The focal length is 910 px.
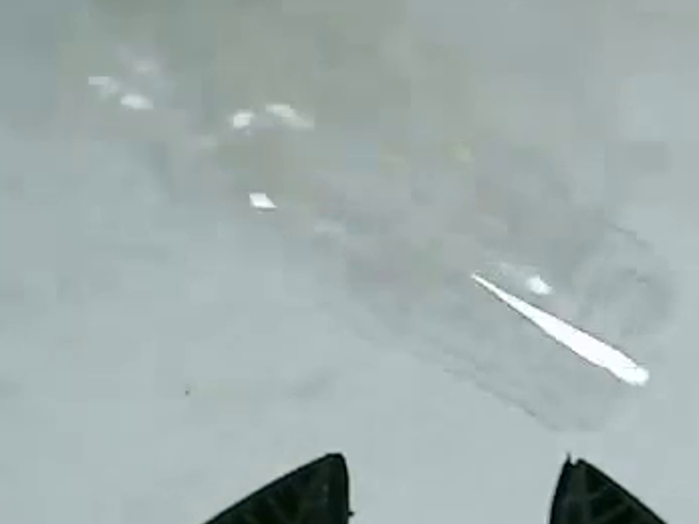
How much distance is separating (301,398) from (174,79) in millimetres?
78

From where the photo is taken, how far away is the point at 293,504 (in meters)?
0.119

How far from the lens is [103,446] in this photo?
0.682 ft

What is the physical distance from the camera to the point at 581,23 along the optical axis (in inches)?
7.60

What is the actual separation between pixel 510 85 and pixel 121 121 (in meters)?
0.080

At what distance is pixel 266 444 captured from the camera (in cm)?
21.6

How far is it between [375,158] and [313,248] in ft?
0.078

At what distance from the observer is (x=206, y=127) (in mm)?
184

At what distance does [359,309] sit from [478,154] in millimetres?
44

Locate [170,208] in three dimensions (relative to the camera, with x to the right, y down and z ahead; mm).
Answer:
(-37, -11, 189)

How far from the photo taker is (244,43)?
7.08 inches

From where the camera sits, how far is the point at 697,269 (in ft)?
0.732

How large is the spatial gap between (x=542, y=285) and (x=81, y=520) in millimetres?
123

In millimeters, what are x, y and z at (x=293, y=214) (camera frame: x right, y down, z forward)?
(-12, -10, 195)

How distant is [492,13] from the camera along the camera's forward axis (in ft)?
0.617

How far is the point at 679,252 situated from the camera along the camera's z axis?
0.722 ft

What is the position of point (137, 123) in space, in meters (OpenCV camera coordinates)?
(-0.041, -0.027, 0.182)

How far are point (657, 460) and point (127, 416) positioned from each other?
0.466ft
